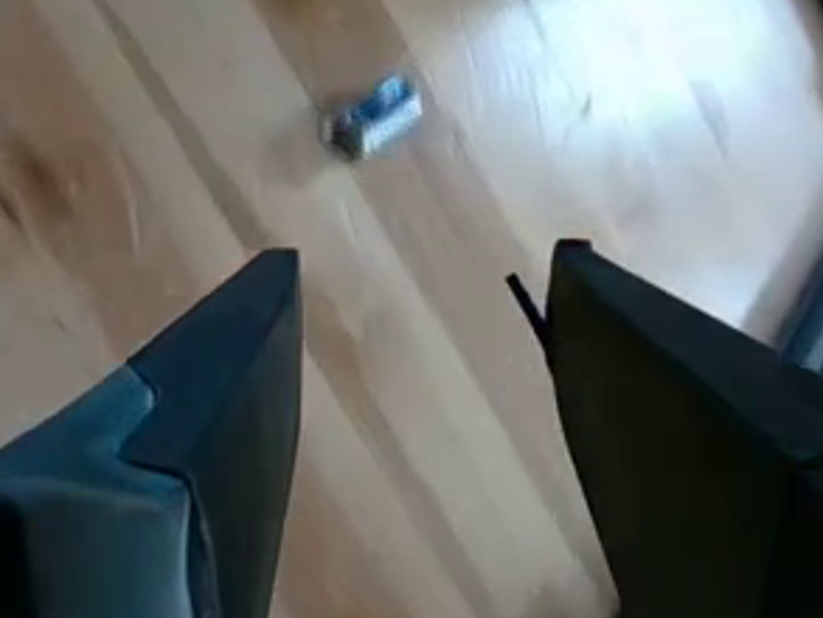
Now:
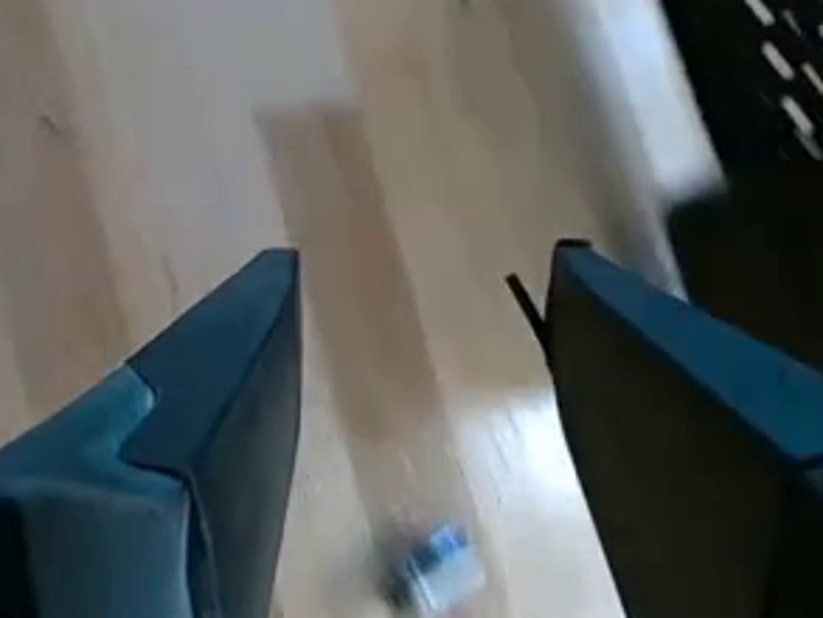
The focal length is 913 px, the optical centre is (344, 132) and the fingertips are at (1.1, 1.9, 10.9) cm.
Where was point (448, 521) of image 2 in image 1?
[392, 73]
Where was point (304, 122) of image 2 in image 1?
out of view
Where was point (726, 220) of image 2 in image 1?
out of view
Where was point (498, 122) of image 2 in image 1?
out of view
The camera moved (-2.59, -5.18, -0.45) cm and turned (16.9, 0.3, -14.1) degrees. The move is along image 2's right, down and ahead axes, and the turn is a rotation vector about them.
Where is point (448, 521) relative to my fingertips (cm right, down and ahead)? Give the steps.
In image 1: (392, 73)
Lens distortion: small
Corrected for the turn = (392, 73) rotated by (-16.9, -0.3, 14.1) degrees = (368, 357)
Shift in y = 357 - 521 = -164 px
Pixels from centre = 357 - 132 = 225 px
Depth = (focal length × move down - pixels from centre × move ahead) / shift = (913 × (-5.18) - 225 × (-0.45)) / (-164) = (-4729.34 - (-101.25)) / (-164) = -4628.09 / (-164) = 28.2 cm
Right of the camera = (x - centre x) × depth / focal length = (448 - 344) × 28.2 / 913 = 3.2 cm
Down from the camera = (y - centre y) × depth / focal length = (521 - 132) × 28.2 / 913 = 12.0 cm
Offset = (right, down, depth) - fingertips = (3.2, 12.0, 28.2) - (1.1, 1.9, 10.9) = (2.1, 10.1, 17.3) cm
Between the fingers? no
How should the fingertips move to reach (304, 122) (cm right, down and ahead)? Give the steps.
In image 1: out of view, so can't triangulate
Estimated depth ≈ 28.6 cm
Right of the camera = (x - centre x) × depth / focal length = (304 - 344) × 28.6 / 913 = -1.3 cm
Down from the camera = (y - centre y) × depth / focal length = (122 - 132) × 28.6 / 913 = -0.3 cm
Offset = (right, down, depth) - fingertips = (-1.3, -0.3, 28.6) - (1.1, 1.9, 10.9) = (-2.4, -2.2, 17.7) cm
Between the fingers? no
